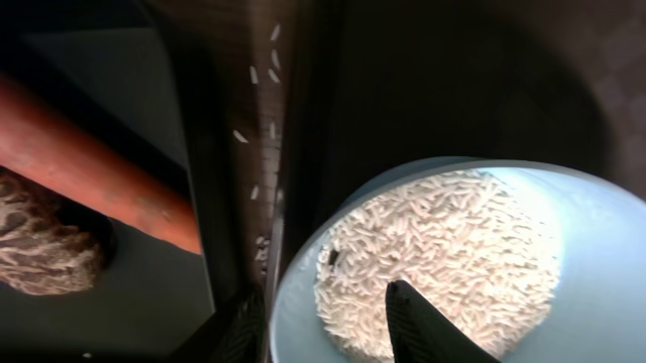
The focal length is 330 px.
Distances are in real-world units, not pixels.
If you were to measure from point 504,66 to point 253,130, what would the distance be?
0.09 meters

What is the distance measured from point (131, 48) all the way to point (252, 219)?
0.08 metres

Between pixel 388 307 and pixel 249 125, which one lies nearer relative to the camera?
pixel 388 307

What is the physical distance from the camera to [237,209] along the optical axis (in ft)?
0.45

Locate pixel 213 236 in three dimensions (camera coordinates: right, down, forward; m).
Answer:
(-0.045, 0.022, 0.131)

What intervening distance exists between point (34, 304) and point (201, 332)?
0.536 feet

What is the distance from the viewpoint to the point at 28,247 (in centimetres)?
12.5

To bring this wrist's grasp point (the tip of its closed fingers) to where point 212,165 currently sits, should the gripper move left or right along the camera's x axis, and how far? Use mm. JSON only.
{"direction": "left", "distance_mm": 43}

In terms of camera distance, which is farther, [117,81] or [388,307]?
[117,81]

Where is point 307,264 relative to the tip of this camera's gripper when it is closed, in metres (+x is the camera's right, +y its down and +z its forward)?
(-0.006, -0.003, 0.025)

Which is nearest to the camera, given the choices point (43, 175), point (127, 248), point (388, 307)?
point (388, 307)

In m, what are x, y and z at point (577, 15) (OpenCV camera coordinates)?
(0.081, -0.054, 0.104)

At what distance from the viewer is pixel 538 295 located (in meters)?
0.13

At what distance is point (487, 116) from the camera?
11.7 centimetres

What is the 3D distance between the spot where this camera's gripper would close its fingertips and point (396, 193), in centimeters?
4.6

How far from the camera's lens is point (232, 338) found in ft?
0.22

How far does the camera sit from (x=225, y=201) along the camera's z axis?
133 millimetres

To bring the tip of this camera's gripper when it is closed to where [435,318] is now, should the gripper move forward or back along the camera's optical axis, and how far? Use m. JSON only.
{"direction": "back", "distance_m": 0.027}

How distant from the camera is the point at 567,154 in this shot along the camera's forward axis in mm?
119

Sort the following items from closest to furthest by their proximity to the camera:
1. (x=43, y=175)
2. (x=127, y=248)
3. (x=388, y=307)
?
(x=388, y=307) → (x=43, y=175) → (x=127, y=248)

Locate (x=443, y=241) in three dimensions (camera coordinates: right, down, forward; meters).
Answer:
(0.044, 0.022, 0.123)

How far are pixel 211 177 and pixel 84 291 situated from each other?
0.10m

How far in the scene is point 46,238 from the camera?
0.413 ft

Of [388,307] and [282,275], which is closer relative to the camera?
[388,307]

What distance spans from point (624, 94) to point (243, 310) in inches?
5.47

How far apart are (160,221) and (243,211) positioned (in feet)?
0.10

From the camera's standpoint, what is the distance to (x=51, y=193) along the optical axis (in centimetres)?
13.2
